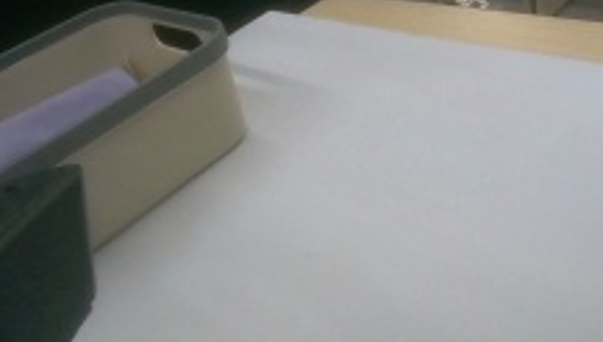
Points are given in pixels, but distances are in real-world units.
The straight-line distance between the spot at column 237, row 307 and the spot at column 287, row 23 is 374 mm.
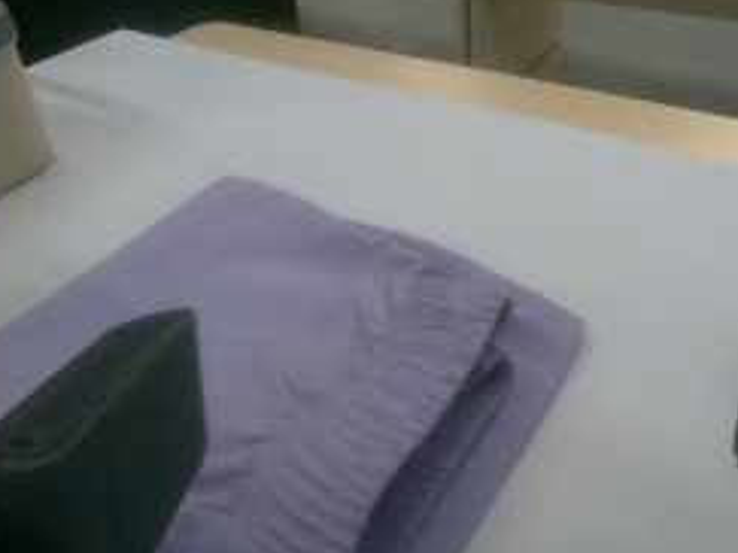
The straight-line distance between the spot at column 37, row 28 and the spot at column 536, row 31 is 1439 mm.
